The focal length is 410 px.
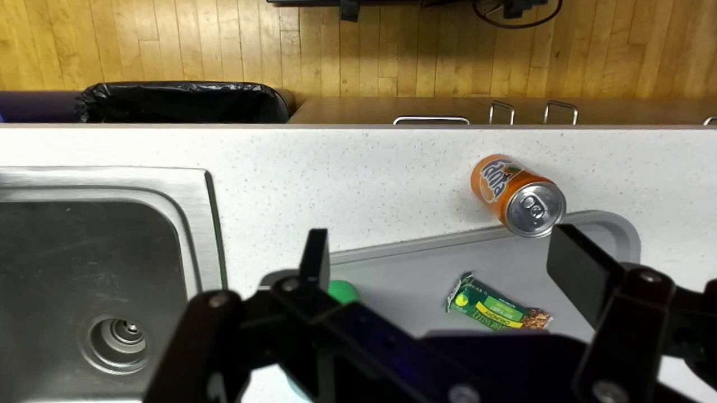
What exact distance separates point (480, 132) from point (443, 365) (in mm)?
391

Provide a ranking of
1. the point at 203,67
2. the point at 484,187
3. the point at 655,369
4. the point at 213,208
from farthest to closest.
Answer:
the point at 203,67
the point at 213,208
the point at 484,187
the point at 655,369

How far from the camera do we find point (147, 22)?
1.21 meters

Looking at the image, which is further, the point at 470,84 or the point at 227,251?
the point at 470,84

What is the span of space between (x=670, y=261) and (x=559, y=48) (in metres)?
1.04

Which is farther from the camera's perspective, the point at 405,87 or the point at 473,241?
the point at 405,87

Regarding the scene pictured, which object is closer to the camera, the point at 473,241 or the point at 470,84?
the point at 473,241

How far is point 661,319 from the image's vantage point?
0.296ft

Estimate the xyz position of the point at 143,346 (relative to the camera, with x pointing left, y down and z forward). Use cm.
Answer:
(34.2, 22.8, 64.6)

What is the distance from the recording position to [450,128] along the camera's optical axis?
436 mm

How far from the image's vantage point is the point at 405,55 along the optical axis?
129.5 centimetres

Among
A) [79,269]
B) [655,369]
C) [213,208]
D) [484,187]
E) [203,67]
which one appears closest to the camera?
[655,369]

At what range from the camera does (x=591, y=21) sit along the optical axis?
1314 mm

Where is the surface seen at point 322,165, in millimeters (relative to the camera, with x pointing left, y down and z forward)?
(42, -39, 442)

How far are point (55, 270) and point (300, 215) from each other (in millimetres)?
360

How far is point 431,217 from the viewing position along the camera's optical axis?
1.534 ft

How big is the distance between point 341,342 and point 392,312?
43.2 centimetres

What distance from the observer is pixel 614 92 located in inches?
54.85

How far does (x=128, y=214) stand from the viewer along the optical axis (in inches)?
19.27

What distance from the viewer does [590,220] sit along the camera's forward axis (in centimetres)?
46.6

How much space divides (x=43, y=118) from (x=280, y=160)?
0.78 metres

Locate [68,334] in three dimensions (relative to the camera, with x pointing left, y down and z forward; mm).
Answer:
(432, 196, 608)

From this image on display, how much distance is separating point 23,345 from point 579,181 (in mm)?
792
